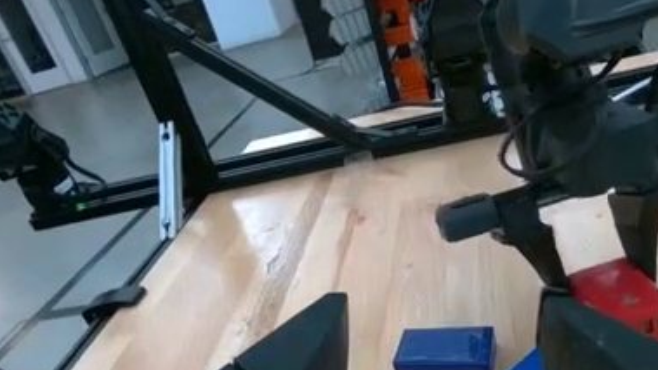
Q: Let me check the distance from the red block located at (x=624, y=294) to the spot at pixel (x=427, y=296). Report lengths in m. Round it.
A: Just about 0.15 metres.
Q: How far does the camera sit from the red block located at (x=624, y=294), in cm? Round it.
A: 32 centimetres from the camera.
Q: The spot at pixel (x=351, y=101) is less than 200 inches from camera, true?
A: yes
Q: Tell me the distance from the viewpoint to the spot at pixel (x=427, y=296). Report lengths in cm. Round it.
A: I'd say 43 centimetres.
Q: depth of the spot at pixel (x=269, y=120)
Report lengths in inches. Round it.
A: The spot at pixel (x=269, y=120) sits about 136 inches away.
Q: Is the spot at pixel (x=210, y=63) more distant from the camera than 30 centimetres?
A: yes
